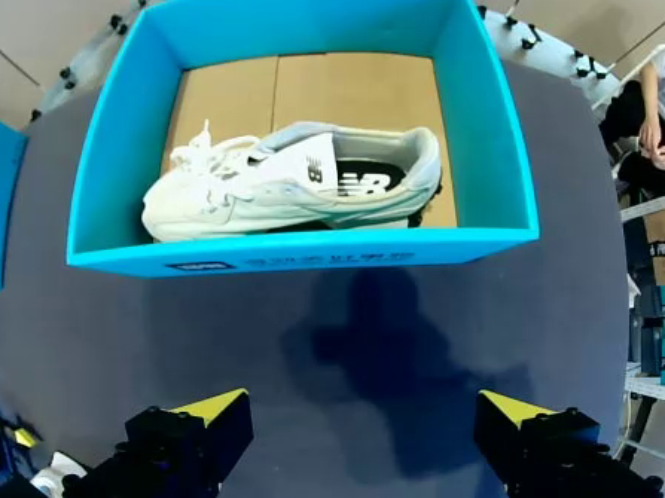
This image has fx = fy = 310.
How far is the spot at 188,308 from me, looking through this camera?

12.7in

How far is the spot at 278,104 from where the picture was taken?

14.0in

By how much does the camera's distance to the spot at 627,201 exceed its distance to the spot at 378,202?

35.5in

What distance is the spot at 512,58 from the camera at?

51.4in

